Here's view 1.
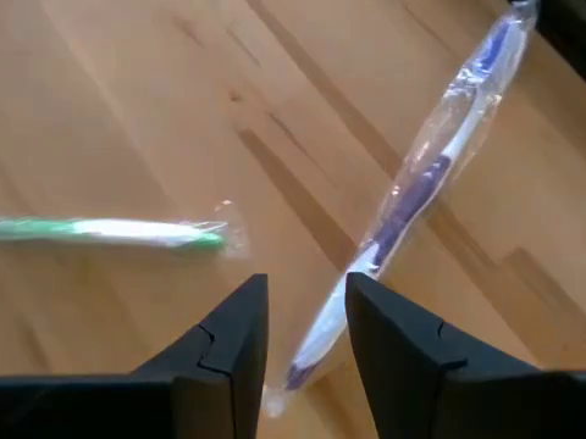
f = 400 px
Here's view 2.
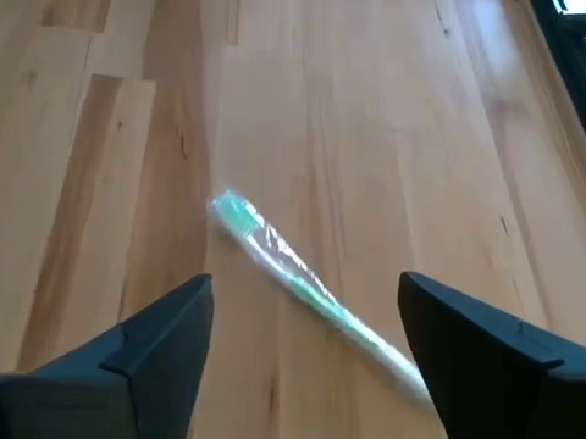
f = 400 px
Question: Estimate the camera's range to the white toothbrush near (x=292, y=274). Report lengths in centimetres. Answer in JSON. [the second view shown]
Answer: {"estimate_cm": 23.9}

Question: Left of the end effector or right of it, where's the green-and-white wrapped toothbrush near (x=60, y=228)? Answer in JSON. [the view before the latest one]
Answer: {"estimate": "left"}

